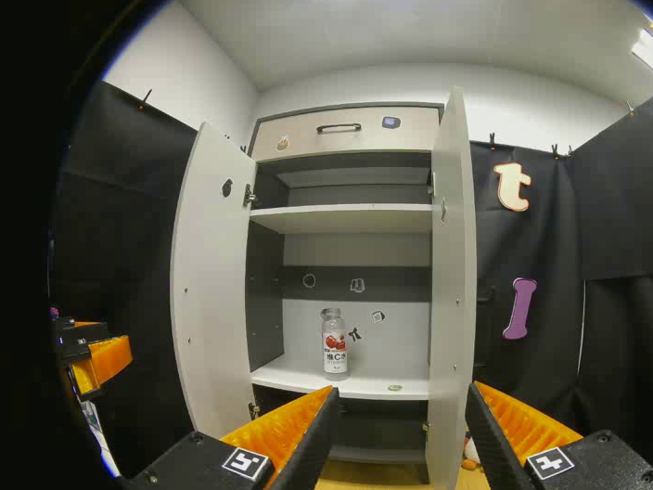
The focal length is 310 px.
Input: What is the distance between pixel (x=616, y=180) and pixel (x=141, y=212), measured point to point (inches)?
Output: About 77.0 inches.
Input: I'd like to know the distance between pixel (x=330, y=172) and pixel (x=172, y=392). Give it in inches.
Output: About 44.3 inches.
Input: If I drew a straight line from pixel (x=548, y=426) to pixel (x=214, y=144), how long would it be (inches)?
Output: About 31.7 inches.
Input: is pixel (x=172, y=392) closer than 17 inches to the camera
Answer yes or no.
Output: No.
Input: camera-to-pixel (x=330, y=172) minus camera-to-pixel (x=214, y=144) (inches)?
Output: About 8.9 inches.
